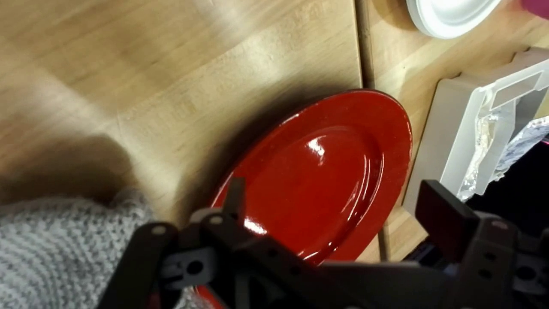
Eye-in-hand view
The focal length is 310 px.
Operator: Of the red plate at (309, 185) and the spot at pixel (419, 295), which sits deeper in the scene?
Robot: The red plate at (309, 185).
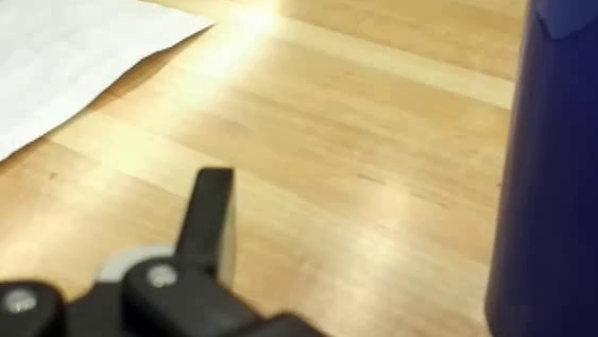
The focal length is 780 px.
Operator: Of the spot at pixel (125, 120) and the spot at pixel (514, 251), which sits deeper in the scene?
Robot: The spot at pixel (125, 120).
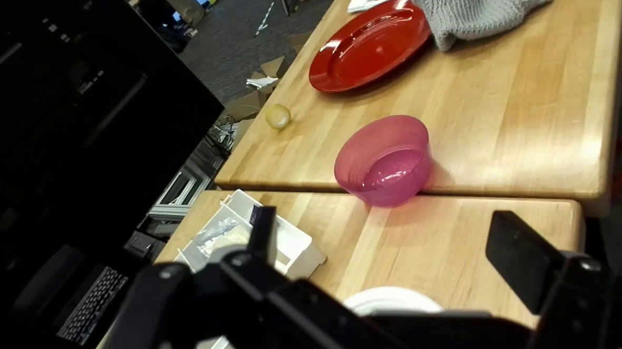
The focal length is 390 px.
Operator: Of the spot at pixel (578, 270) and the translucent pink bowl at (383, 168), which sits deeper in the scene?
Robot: The translucent pink bowl at (383, 168).
